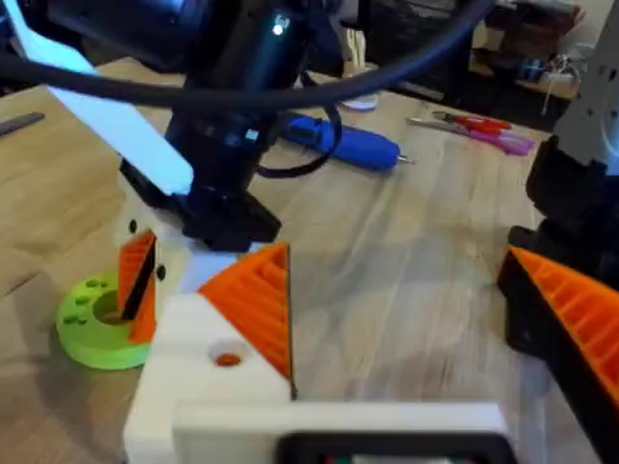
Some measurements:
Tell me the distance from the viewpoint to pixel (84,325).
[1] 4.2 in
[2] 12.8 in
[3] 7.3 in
2
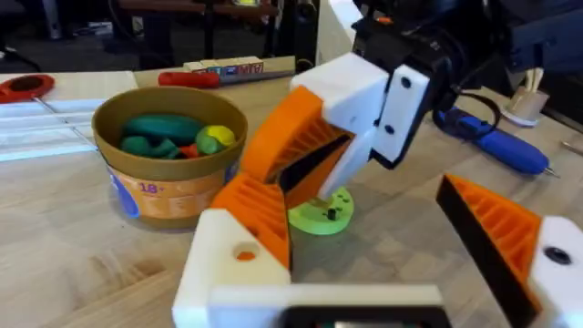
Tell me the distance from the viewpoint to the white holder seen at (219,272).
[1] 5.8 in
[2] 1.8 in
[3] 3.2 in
1
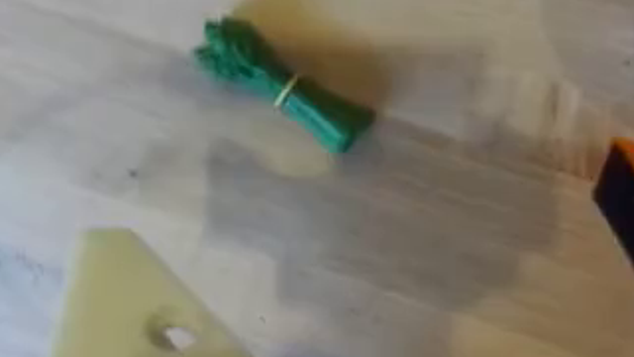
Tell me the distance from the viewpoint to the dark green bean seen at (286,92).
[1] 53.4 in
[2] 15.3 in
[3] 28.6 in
2
